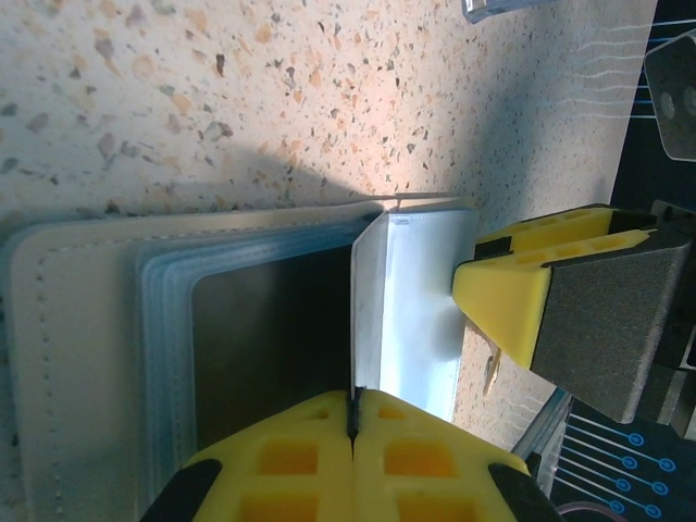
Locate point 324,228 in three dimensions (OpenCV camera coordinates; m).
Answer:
(-0.006, -0.008, 0.110)

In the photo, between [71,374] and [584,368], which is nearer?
[71,374]

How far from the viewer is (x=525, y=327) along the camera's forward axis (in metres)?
0.136

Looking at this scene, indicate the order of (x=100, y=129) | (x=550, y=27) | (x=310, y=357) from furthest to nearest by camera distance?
(x=550, y=27) → (x=310, y=357) → (x=100, y=129)

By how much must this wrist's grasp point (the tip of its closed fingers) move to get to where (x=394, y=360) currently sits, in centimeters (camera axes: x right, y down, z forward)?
(1.5, 0.1, 5.4)

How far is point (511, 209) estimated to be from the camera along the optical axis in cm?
22.5

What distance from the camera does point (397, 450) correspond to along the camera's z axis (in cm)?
6.8

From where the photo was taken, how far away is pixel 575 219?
0.174m

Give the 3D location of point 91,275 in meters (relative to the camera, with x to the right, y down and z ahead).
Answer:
(-0.042, 0.002, 0.068)

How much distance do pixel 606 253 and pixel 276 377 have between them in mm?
104

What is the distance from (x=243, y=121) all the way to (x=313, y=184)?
0.98 inches

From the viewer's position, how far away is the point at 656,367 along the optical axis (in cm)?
13.2

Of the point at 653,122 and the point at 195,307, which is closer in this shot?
the point at 195,307

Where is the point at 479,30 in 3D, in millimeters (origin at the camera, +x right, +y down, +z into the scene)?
(48, -84, 154)

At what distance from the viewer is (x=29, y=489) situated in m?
0.068

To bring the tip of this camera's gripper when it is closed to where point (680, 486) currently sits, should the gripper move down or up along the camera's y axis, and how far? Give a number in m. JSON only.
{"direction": "down", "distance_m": 0.266}

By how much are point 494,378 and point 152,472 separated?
224mm

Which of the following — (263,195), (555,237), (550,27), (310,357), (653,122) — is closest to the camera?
(263,195)

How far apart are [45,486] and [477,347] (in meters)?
0.202

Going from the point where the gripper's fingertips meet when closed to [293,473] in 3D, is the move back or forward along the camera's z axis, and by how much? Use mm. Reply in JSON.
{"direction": "back", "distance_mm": 25}

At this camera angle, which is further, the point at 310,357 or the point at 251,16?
the point at 310,357

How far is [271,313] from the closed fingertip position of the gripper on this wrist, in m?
0.030

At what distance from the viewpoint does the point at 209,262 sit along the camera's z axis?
0.278 feet

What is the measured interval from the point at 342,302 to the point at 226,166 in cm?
5.4

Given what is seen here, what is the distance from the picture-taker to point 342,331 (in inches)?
4.92

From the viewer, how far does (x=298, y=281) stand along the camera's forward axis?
0.106 metres

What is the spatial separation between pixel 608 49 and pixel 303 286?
1.154 feet
